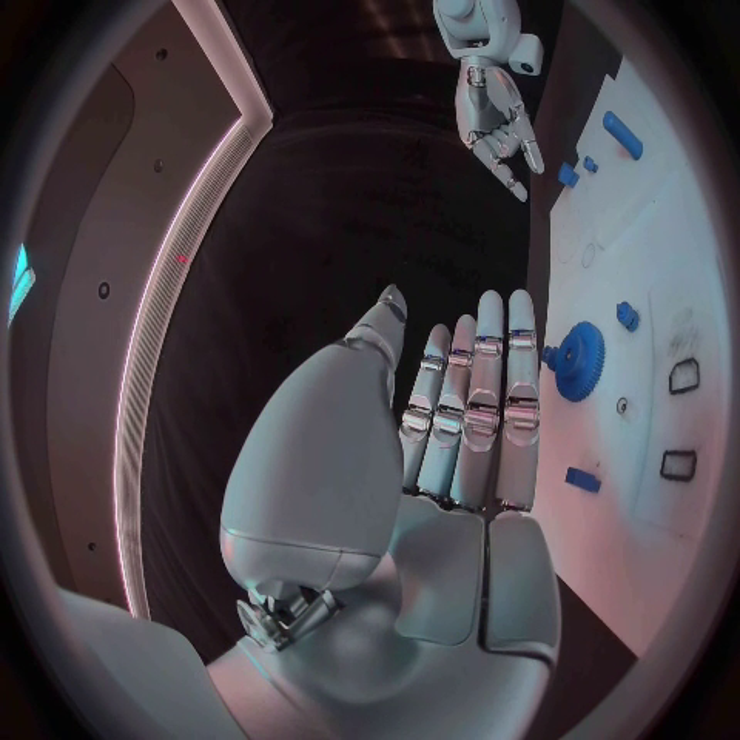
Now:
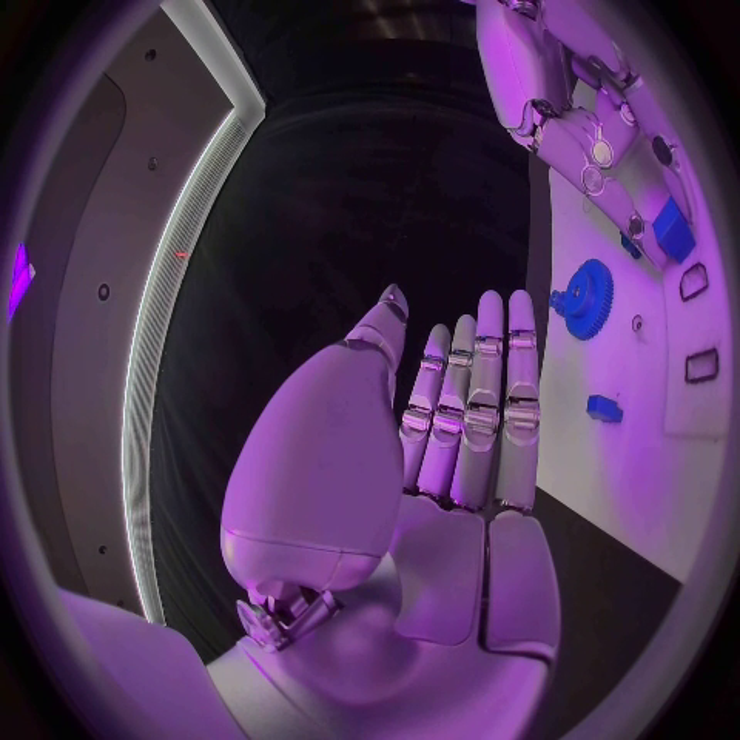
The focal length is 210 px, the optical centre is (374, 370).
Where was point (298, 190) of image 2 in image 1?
[301, 204]
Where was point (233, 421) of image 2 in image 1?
[227, 431]
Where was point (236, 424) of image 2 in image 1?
[230, 434]
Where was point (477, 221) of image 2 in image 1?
[477, 249]
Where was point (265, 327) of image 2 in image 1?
[263, 341]
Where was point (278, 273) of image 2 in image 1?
[277, 287]
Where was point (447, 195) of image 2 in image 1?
[449, 221]
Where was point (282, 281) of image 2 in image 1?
[282, 296]
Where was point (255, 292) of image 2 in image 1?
[254, 303]
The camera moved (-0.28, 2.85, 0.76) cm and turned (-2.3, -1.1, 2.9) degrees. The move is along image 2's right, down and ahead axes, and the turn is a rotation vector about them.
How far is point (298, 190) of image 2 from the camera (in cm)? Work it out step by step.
Same point in image 1: (301, 204)
Lens distortion: too large to triangulate
Depth ≈ 69.9 cm
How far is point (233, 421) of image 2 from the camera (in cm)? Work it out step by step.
Same point in image 1: (227, 431)
Lens distortion: too large to triangulate
Depth ≈ 62.3 cm
